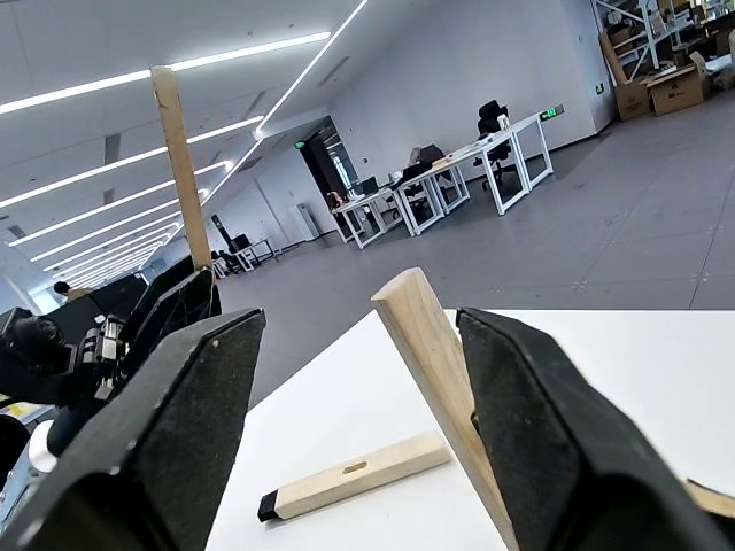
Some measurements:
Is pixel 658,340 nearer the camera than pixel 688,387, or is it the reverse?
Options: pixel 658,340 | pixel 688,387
pixel 688,387
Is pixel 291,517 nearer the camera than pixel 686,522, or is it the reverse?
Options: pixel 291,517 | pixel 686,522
pixel 686,522
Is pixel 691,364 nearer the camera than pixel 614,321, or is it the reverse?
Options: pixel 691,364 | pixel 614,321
pixel 691,364
